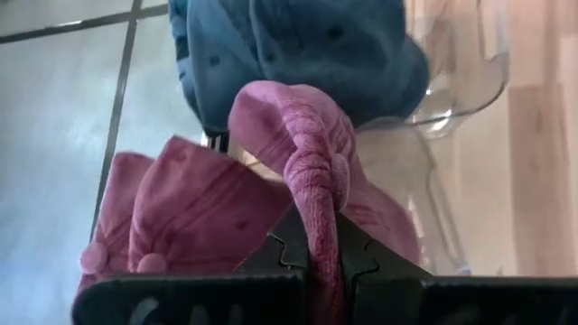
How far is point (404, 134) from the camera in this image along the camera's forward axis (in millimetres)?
326

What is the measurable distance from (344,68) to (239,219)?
132 millimetres

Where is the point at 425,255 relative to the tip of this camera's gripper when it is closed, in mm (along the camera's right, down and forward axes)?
(128, 74, 189)

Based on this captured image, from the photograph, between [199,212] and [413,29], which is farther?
[413,29]

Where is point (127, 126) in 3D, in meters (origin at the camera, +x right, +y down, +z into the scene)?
(-0.878, -0.205, 1.564)

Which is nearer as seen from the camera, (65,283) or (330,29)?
(330,29)

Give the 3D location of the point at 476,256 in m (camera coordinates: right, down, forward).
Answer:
(0.181, 0.090, 0.284)

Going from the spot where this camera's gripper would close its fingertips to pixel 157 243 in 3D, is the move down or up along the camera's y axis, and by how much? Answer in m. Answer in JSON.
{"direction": "down", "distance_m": 0.027}

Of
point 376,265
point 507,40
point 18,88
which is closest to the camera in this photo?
point 376,265

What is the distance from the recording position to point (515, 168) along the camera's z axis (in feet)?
0.934

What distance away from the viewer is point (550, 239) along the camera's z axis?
26.6cm

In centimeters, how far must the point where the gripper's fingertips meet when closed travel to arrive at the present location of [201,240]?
9.5

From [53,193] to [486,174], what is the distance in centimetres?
210.6

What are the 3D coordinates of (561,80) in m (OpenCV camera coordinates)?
(0.265, -0.083, 0.284)

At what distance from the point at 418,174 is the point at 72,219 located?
188.6 cm

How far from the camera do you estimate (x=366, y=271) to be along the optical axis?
0.200 ft

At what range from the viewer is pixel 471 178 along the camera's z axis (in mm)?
296

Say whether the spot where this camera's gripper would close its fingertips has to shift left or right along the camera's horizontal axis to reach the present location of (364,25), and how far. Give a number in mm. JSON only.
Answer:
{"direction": "right", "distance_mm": 45}

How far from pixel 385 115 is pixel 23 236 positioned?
225.3cm

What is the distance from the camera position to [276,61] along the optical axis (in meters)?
0.197

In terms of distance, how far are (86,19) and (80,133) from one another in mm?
758

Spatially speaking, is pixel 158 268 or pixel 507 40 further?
pixel 507 40

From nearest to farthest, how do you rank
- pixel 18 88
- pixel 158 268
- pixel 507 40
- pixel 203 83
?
pixel 158 268, pixel 203 83, pixel 507 40, pixel 18 88

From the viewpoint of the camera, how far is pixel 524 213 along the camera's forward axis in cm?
27.6

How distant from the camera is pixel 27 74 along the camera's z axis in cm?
194.8

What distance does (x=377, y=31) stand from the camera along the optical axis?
8.88 inches

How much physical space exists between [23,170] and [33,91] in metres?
0.521
